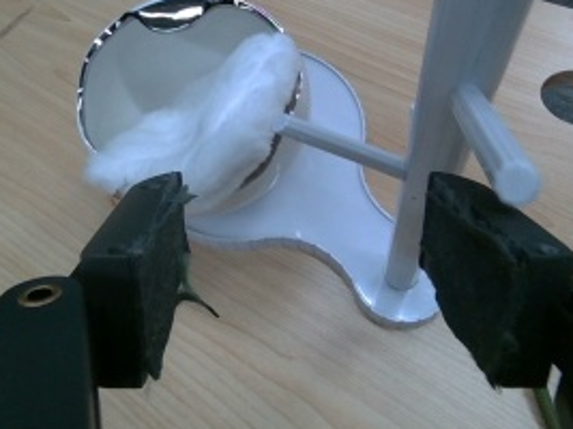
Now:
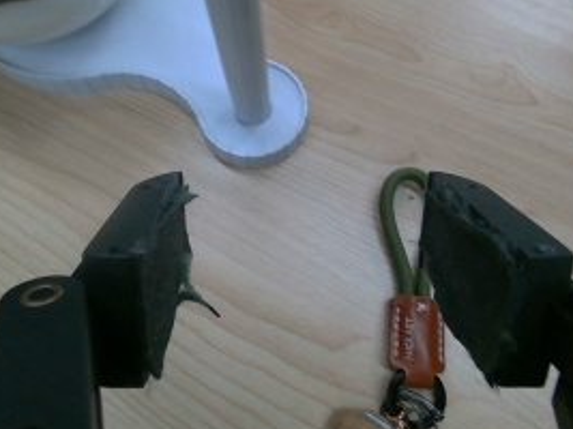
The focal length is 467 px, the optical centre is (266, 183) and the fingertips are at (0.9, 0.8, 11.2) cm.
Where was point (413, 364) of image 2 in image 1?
out of view
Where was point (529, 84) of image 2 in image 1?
out of view
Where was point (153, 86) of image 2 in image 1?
[307, 248]
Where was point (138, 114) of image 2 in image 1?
[293, 273]
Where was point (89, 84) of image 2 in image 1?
[251, 245]
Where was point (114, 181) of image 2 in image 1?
[273, 334]
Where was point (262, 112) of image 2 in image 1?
[411, 279]
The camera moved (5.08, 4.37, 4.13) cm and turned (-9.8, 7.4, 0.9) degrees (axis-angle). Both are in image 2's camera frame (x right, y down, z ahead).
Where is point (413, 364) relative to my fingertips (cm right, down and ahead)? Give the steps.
In image 1: out of view, so can't triangulate
Depth ~ 20.5 cm
Right of the camera = (x - centre x) * depth / focal length = (413 - 266) * 20.5 / 467 = 6.5 cm
Down from the camera = (y - centre y) * depth / focal length = (364 - 183) * 20.5 / 467 = 7.9 cm
From the fingertips = (right, down, depth) - fingertips = (6.5, 7.9, 20.5) - (0.9, 0.8, 11.2) = (5.6, 7.1, 9.3) cm
Would the fingertips close on that exact spot? no
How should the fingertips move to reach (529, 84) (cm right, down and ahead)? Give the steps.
In image 1: out of view, so can't triangulate
Depth ~ 25.9 cm
Right of the camera = (x - centre x) * depth / focal length = (529 - 266) * 25.9 / 467 = 14.6 cm
Down from the camera = (y - centre y) * depth / focal length = (84 - 183) * 25.9 / 467 = -5.5 cm
From the fingertips = (right, down, depth) - fingertips = (14.6, -5.5, 25.9) - (0.9, 0.8, 11.2) = (13.7, -6.3, 14.7) cm
Would the fingertips close on that exact spot? no
